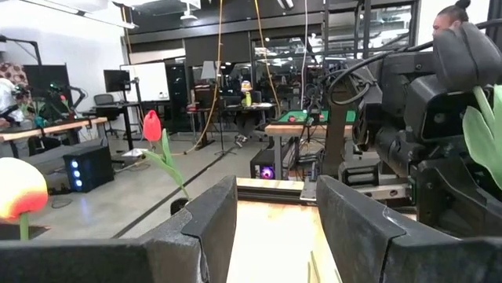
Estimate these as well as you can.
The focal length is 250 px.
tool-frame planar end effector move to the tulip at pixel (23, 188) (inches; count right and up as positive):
[-7.0, -1.5]
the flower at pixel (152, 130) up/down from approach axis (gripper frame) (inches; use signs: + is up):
-2.8
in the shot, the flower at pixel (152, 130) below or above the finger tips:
above
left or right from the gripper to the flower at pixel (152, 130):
left
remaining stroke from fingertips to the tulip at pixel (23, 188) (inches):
2.5
